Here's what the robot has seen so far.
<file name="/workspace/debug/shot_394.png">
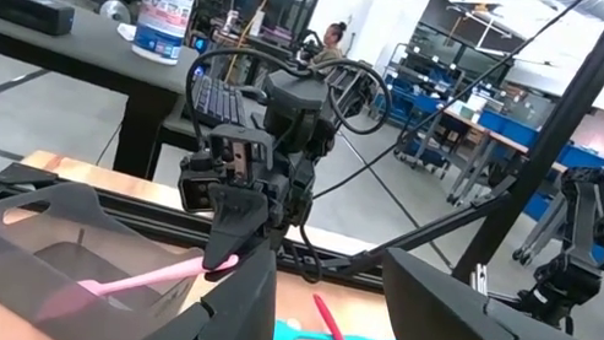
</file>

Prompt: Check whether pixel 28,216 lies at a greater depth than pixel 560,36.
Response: no

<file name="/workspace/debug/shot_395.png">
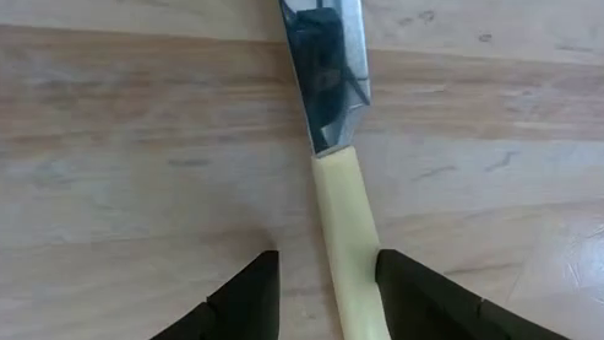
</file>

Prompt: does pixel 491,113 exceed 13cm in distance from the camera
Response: no

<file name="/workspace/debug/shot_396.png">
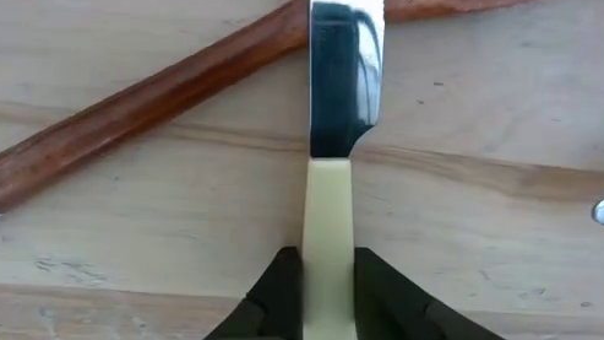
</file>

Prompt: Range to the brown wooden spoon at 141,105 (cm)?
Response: 9cm

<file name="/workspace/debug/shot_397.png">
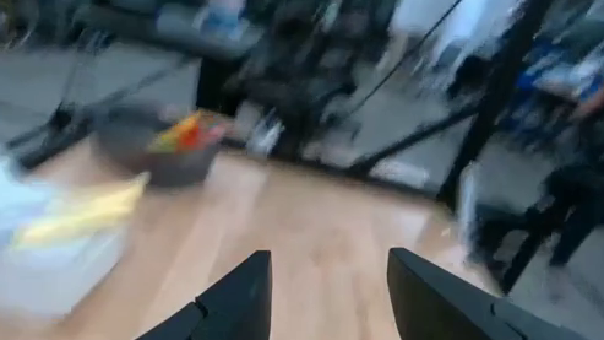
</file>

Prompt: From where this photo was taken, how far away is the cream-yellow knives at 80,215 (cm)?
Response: 39cm

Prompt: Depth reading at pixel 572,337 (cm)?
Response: 6cm

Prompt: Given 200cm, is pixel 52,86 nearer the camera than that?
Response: no

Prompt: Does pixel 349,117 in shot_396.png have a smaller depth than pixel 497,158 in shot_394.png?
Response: yes

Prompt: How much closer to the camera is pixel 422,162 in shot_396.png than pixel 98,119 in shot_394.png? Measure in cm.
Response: 304cm

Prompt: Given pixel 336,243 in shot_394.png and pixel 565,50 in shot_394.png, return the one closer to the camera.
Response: pixel 336,243 in shot_394.png

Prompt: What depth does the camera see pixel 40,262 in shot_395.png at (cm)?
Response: 8cm

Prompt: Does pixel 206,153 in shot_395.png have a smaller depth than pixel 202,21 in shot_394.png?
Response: yes

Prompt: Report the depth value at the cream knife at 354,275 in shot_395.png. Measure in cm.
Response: 9cm

